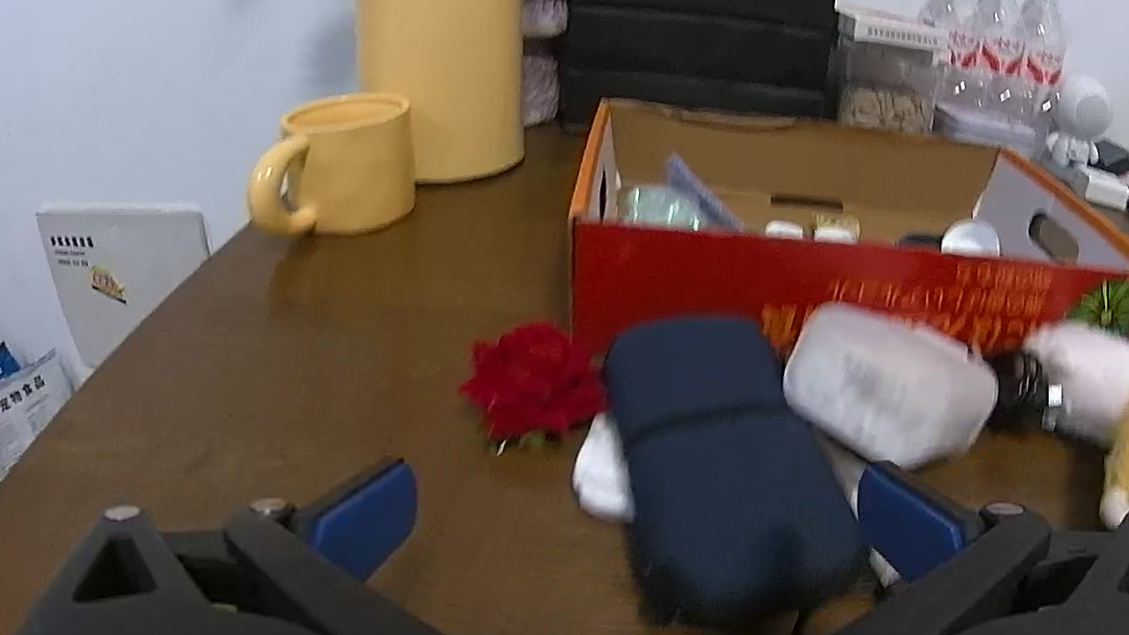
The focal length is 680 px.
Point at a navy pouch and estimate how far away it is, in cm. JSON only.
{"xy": [721, 469], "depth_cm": 21.9}
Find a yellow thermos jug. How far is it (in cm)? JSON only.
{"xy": [443, 13], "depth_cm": 45.6}
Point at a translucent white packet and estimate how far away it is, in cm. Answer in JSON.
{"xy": [890, 391], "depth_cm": 22.3}
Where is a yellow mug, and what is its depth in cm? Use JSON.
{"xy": [342, 177], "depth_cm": 41.3}
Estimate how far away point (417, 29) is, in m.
0.46
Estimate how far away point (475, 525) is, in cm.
23.2
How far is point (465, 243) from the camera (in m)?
0.43
